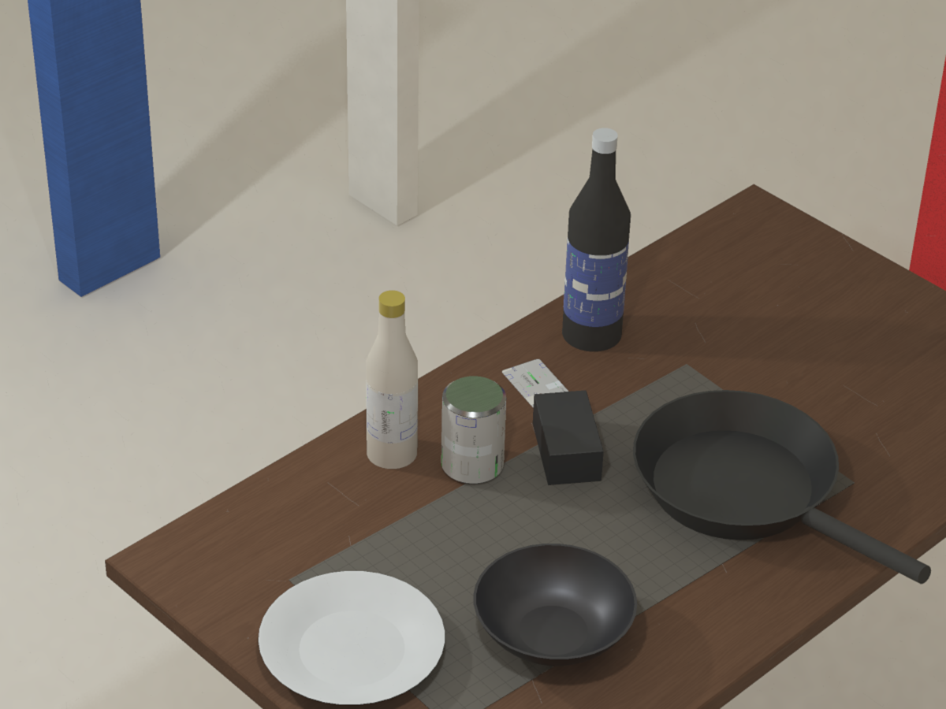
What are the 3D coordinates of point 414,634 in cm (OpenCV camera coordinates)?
(-6.4, 30.4, 255.2)

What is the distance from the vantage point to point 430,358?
3960mm

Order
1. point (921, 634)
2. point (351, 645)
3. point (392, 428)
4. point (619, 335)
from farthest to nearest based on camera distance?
point (921, 634) → point (619, 335) → point (392, 428) → point (351, 645)

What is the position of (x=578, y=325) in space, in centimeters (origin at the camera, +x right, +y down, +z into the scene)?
(13.2, -3.6, 294.1)

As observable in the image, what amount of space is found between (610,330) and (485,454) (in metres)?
0.307

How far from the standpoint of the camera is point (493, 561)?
101.74 inches

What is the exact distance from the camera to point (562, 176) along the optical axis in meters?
4.392

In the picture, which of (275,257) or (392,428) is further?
(275,257)

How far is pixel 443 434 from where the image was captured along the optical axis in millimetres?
2737

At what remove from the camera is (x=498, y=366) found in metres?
2.932

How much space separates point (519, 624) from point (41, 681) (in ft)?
3.443

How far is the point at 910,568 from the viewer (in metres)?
2.562

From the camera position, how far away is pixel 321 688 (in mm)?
2486

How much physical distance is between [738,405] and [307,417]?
1.164 m

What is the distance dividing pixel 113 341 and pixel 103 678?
782 mm

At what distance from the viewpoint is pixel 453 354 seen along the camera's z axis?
397.1 centimetres

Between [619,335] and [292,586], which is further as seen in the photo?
[619,335]
